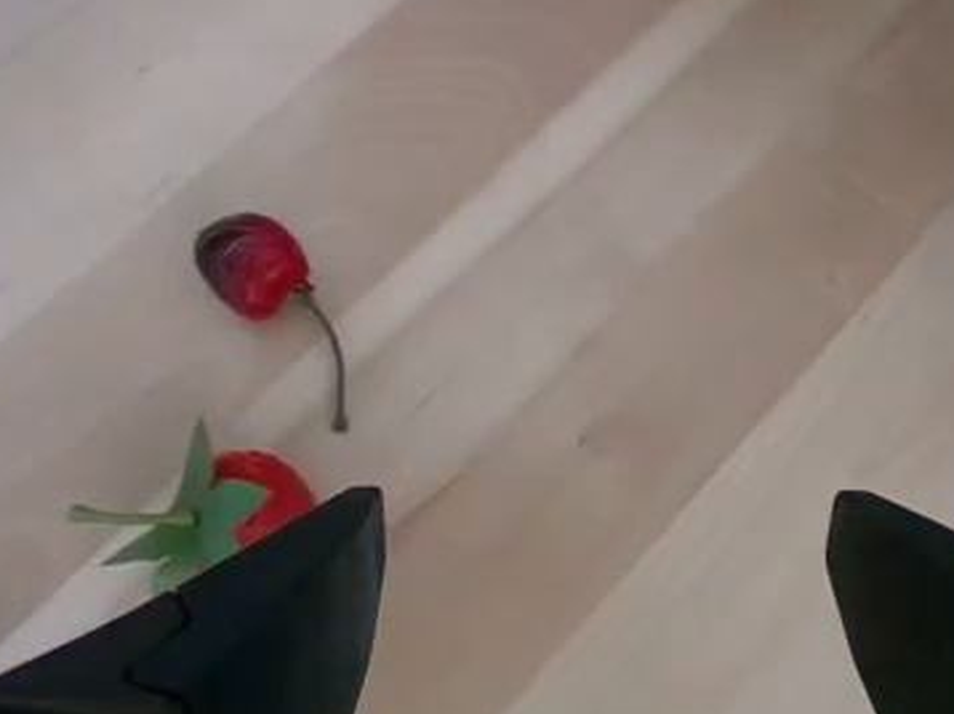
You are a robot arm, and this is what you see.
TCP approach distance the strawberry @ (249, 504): 2.2 inches
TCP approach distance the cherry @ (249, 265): 3.4 inches
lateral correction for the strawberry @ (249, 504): left
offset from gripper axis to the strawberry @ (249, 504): 2.6 inches to the left, 1.0 inches down
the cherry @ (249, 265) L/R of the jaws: left
